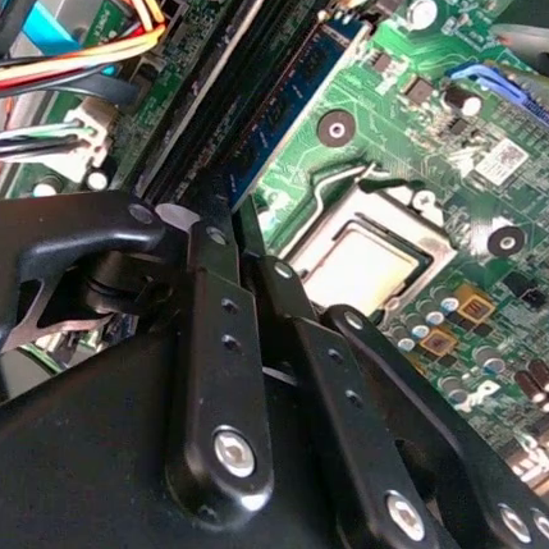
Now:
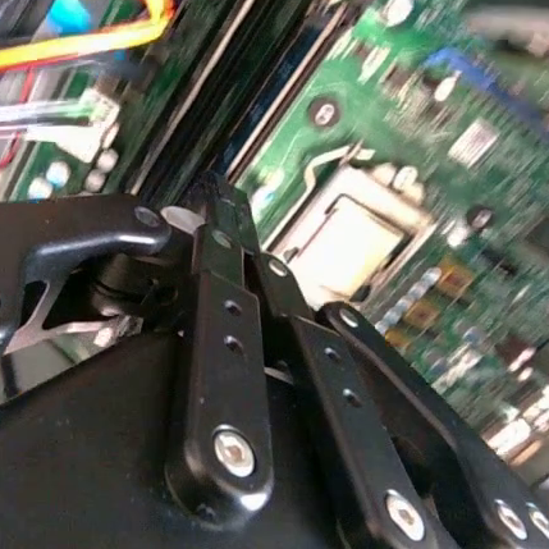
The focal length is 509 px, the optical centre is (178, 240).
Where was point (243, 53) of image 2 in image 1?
[247, 64]
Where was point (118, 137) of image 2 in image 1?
[108, 158]
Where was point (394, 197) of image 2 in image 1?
[412, 219]
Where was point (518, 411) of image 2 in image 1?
[541, 440]
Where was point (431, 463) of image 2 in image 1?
on the gripper
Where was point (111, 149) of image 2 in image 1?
[102, 169]
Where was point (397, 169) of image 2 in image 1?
[415, 189]
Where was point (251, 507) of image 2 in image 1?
on the gripper
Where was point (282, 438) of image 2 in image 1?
on the gripper
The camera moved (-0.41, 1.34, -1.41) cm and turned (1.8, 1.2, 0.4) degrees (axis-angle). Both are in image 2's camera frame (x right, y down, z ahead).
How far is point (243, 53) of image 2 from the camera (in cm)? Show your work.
Same point in image 1: (247, 64)
Lens distortion: small
Without the rotation = (247, 64) rotated by (-1.8, -1.2, -0.4) degrees = (234, 82)
Shift in y = 82 - 53 = 29 px
Pixels from centre = 82 - 240 = -158 px
Depth = (focal length * move down - pixels from centre * move ahead) / shift = (509 * 1.34 - (-158) * (-1.41)) / 29 = (682.06 - 222.78) / 29 = 459.28 / 29 = 15.8 cm
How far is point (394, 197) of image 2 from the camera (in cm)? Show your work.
Same point in image 1: (412, 219)
Lens distortion: small
Without the rotation = (412, 219) rotated by (-1.8, -1.2, -0.4) degrees = (399, 234)
Shift in y = 234 - 197 = 37 px
Pixels from centre = 234 - 240 = -6 px
Depth = (focal length * move down - pixels from centre * move ahead) / shift = (509 * 1.34 - (-6) * (-1.41)) / 37 = (682.06 - 8.46) / 37 = 673.6 / 37 = 18.2 cm
